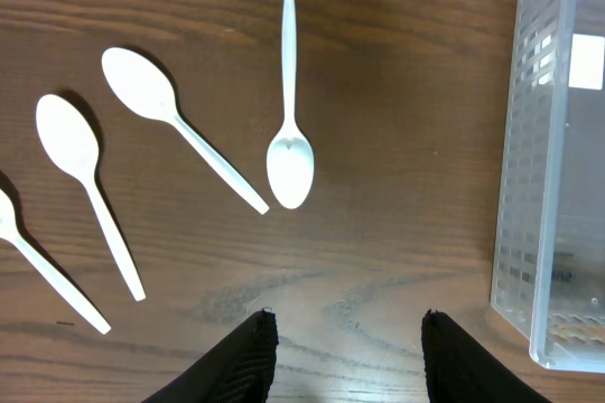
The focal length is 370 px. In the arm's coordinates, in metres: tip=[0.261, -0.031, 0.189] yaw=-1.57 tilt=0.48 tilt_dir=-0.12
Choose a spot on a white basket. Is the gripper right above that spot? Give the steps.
White basket: pixel (597, 275)
Where the gripper would land: (327, 248)
Gap right in the picture: about 0.229 m
Gap up in the picture: about -0.022 m
Picture right, in the arm's axes = (cos(yaw), sin(yaw)) = (cos(-1.57), sin(-1.57)) = (0.001, -1.000)
Picture up, in the arm's axes = (-sin(yaw), cos(yaw)) = (1.000, 0.001)
Move = gap right * picture right + gap up * picture up = 0.229 * (0.001, -1.000) + (-0.022) * (1.000, 0.001) = (-0.022, -0.229) m
New position = tip + move = (0.261, -0.031) + (-0.022, -0.229) = (0.239, -0.260) m
Length of the move = sqrt((-0.022)^2 + (-0.229)^2) = 0.230 m
Lined up (within 0.02 m)? 0.230 >= 0.02, so no
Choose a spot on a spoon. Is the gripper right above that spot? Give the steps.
Spoon: pixel (67, 136)
Where the gripper would land: (327, 248)
Gap right in the picture: about -0.203 m
Gap up in the picture: about 0.086 m
Picture right, in the arm's axes = (cos(yaw), sin(yaw)) = (cos(-1.57), sin(-1.57)) = (0.001, -1.000)
Picture up, in the arm's axes = (-sin(yaw), cos(yaw)) = (1.000, 0.001)
Move = gap right * picture right + gap up * picture up = -0.203 * (0.001, -1.000) + 0.086 * (1.000, 0.001) = (0.086, 0.203) m
New position = tip + move = (0.261, -0.031) + (0.086, 0.203) = (0.347, 0.172) m
Length of the move = sqrt(0.086^2 + 0.203^2) = 0.220 m
Lined up (within 0.02 m)? 0.220 >= 0.02, so no
